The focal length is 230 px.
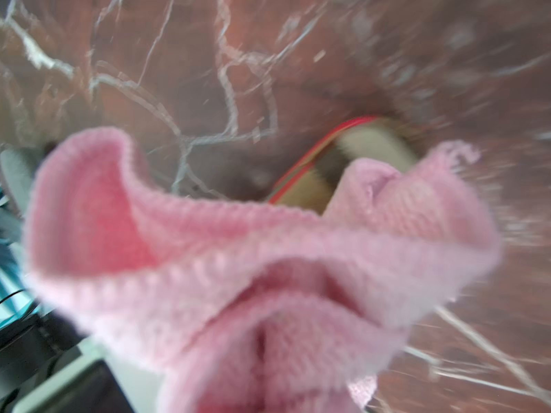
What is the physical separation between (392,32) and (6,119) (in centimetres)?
43.9

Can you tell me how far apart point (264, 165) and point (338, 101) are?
0.063m

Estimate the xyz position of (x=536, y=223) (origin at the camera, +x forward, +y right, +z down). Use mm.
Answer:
(118, 131, 8)

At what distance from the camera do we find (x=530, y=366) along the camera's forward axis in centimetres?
14.7

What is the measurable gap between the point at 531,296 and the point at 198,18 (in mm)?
250

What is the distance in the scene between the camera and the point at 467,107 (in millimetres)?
111

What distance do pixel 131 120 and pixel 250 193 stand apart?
0.126m

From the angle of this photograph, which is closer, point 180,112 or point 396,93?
point 396,93

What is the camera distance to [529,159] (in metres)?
0.110

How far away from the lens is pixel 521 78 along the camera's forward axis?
100 millimetres

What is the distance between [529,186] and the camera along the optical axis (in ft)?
0.371

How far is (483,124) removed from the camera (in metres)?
0.111

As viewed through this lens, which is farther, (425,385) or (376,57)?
(425,385)

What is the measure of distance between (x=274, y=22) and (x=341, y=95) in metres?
0.054

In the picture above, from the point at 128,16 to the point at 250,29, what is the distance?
10.1cm

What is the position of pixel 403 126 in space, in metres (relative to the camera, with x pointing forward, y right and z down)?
(0.124, 0.068, -0.040)

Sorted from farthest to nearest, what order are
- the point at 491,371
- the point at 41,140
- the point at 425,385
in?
1. the point at 41,140
2. the point at 425,385
3. the point at 491,371

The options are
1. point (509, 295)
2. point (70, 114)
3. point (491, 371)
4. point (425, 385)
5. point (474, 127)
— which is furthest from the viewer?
point (70, 114)

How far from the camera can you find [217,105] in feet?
0.537

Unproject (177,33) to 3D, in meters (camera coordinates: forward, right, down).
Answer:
(0.155, -0.066, -0.109)

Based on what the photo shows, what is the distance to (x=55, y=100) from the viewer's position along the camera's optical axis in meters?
0.235

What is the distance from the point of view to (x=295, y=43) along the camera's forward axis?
12.9cm
